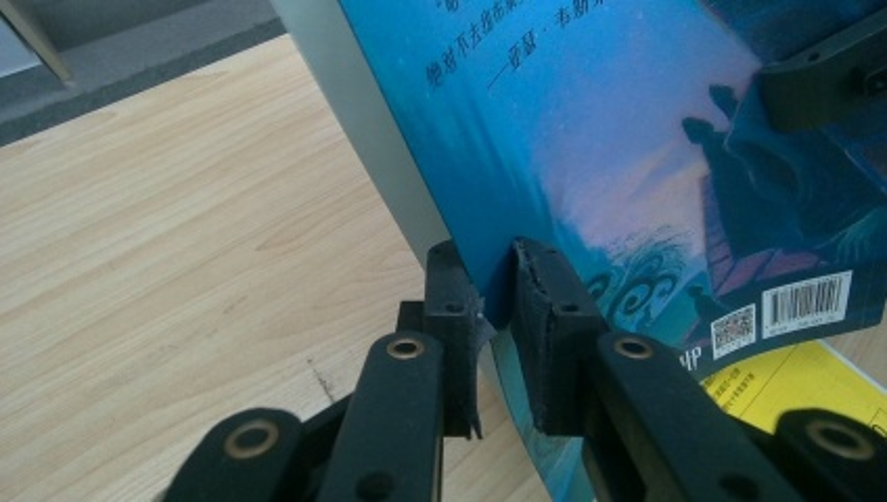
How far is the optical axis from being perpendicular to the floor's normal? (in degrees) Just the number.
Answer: 60
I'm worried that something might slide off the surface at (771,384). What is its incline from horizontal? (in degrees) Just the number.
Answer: 11
